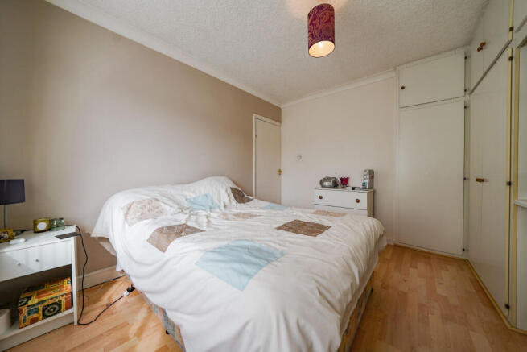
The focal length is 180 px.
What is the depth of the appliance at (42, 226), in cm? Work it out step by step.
Edge pixels: (33, 225), (50, 225)
Physical span ≈ 13.5 cm
Span in the image = 50 − 33 = 17 px
Distance = focal length × physical span ÷ span in the image = 180 × 13.5 ÷ 17 = 142.9 cm
